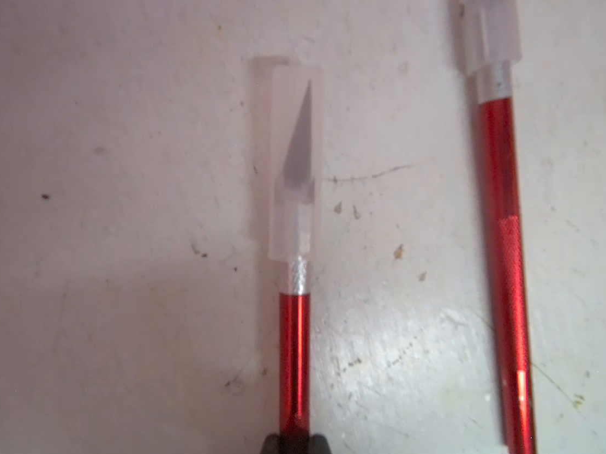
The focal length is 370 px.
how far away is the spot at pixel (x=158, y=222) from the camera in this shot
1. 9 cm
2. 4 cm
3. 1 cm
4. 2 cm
1
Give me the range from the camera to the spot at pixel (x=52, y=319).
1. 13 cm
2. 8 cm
2
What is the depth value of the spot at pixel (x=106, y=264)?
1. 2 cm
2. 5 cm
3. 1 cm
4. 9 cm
4
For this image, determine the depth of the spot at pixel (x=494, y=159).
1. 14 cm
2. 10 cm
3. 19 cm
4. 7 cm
2
